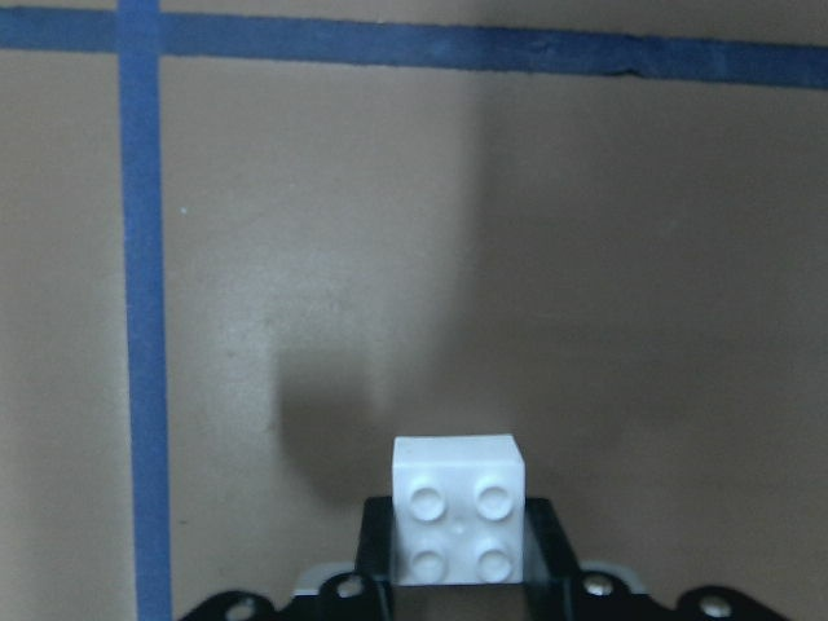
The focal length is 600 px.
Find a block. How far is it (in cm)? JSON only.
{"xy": [458, 484], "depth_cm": 15.1}
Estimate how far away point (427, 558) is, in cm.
14.9
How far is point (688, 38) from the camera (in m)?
0.156
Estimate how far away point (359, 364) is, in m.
0.169
